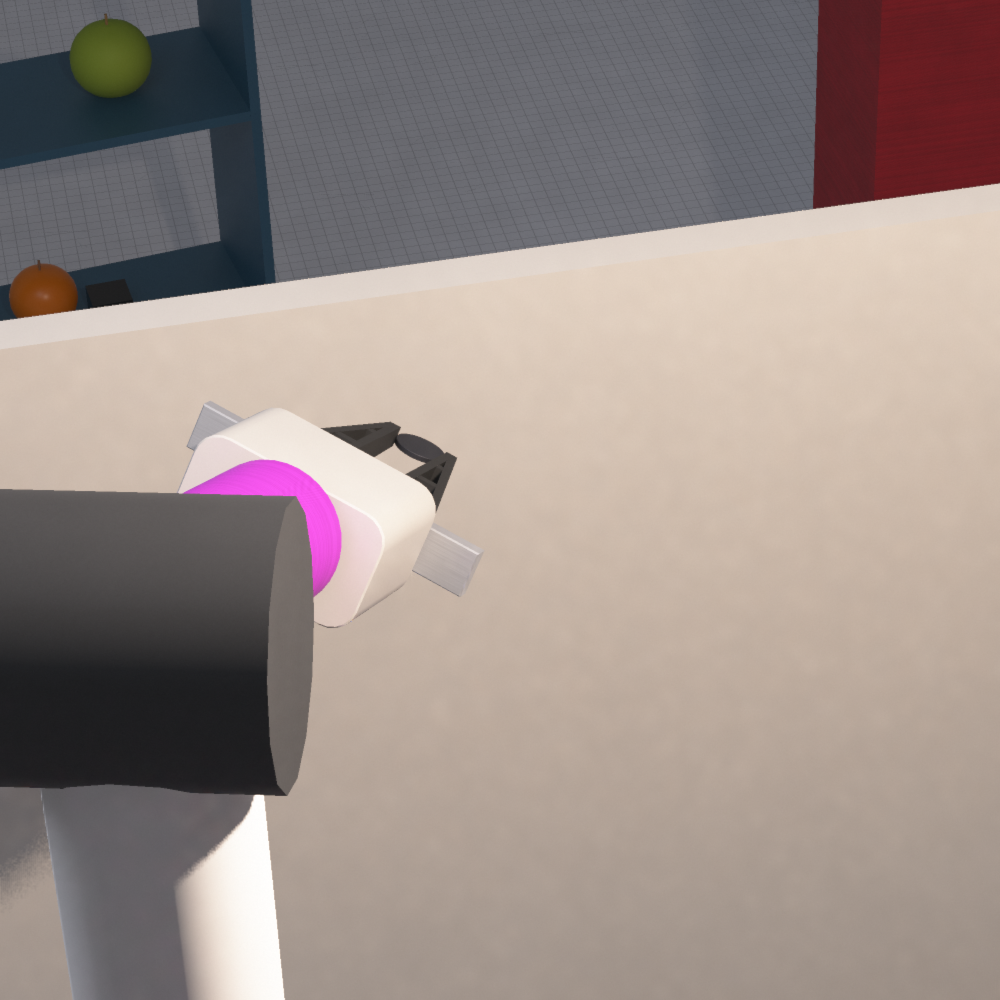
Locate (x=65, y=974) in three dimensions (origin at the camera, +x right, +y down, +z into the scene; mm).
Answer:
(-189, 206, 1386)

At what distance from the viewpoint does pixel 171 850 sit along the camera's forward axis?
0.63m

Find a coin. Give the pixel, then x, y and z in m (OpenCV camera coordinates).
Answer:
(417,447), at (-0.029, -0.018, 1.112)

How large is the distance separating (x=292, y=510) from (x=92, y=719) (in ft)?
0.19

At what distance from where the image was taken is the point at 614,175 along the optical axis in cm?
364.4

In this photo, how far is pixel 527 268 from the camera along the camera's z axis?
123.4cm

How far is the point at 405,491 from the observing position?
1013 mm

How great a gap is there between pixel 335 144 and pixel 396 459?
249.5 cm

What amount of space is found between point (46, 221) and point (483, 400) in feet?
7.92

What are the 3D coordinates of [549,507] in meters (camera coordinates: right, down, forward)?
(0.020, 0.003, 1.296)

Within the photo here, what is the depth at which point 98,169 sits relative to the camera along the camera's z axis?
12.123 ft

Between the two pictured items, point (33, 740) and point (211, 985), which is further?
point (211, 985)

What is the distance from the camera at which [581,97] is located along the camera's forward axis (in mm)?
3797

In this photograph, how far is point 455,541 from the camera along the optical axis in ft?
3.37

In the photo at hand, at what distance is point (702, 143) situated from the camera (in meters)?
3.70

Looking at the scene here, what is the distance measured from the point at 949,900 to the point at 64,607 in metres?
0.93

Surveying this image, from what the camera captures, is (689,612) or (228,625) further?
(689,612)

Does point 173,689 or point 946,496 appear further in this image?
point 946,496
